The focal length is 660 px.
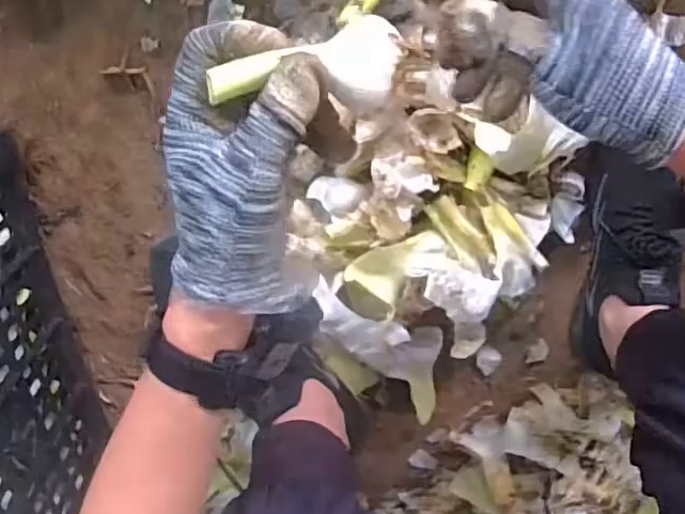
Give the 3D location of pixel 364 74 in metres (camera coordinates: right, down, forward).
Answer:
(0.009, -0.078, 0.274)

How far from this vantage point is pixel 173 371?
319mm

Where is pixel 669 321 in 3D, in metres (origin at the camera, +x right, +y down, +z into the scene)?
(0.227, 0.053, 0.422)

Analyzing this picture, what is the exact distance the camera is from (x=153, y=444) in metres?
0.32

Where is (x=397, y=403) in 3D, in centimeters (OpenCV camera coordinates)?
(5.2, 14.3, 62.4)

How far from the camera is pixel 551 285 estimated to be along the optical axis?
1.888 feet

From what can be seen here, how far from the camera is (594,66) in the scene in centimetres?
24.0

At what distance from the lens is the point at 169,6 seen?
0.46m

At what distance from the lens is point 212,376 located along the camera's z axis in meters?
0.33

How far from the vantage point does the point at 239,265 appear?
0.959 feet

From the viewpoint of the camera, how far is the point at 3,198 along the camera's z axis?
498 millimetres

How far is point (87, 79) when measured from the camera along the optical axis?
489mm
